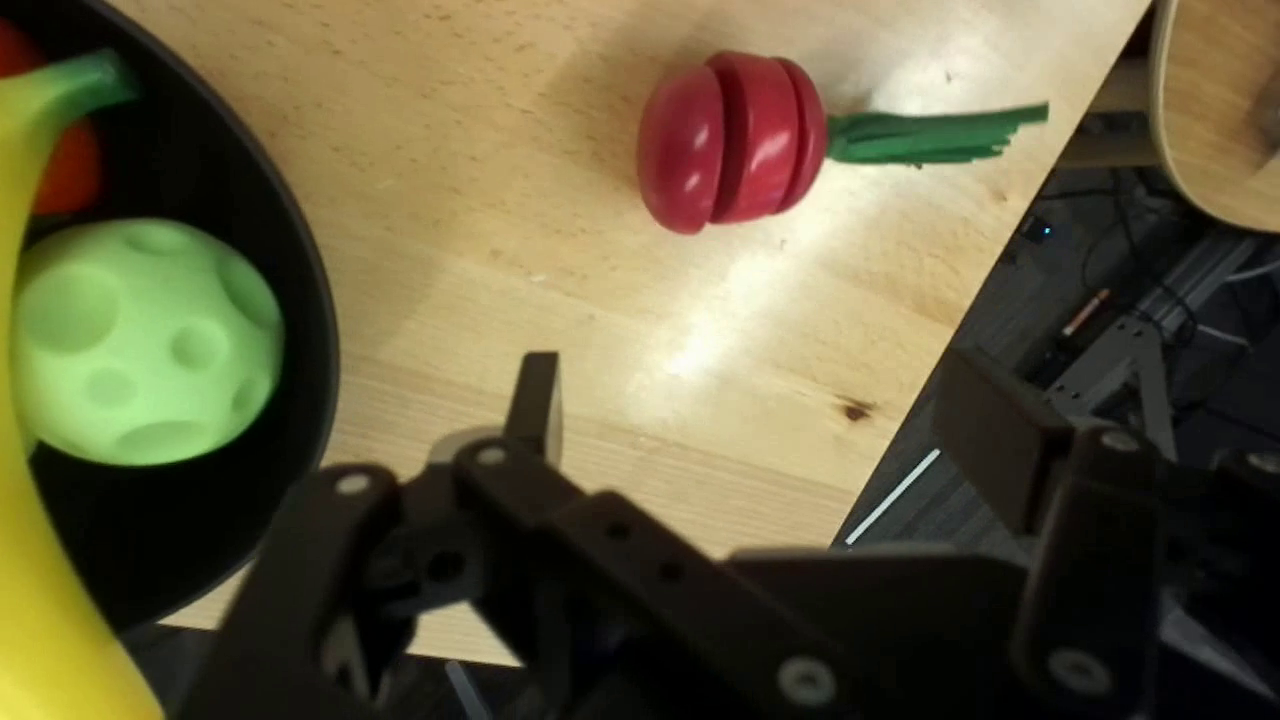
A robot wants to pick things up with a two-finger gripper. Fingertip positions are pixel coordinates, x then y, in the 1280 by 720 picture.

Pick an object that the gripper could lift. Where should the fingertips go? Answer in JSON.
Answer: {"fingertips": [[674, 263], [751, 9]]}

